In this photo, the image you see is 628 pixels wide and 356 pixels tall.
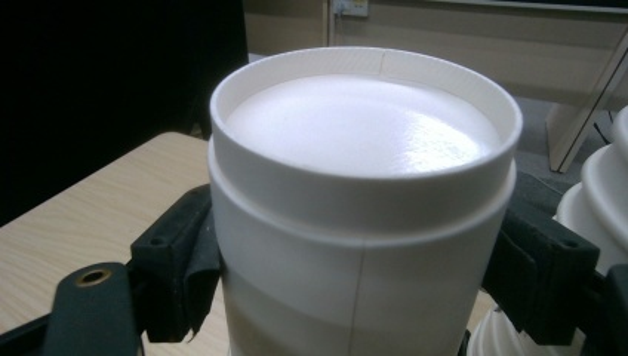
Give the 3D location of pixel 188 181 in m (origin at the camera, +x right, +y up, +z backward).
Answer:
(-0.180, -0.006, -0.465)

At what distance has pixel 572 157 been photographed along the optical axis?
1438 millimetres

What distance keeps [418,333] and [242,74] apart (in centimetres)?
6.7

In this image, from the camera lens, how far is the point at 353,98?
8.0 cm

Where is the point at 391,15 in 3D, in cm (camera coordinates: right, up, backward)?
(35.5, 73.4, -145.0)

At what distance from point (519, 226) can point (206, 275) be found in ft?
0.233

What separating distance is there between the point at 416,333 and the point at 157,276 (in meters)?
0.053

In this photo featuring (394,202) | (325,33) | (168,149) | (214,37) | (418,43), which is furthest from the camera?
(325,33)

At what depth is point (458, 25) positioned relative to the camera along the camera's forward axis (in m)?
1.320

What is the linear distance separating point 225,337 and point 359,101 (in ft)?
0.909

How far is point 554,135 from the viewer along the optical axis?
1552 millimetres

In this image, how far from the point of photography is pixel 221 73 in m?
1.237

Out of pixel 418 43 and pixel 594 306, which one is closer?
pixel 594 306

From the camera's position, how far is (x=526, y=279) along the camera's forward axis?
7.0 cm

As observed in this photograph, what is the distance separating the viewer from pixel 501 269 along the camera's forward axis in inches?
3.06

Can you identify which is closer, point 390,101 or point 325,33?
point 390,101

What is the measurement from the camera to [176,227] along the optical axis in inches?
2.77
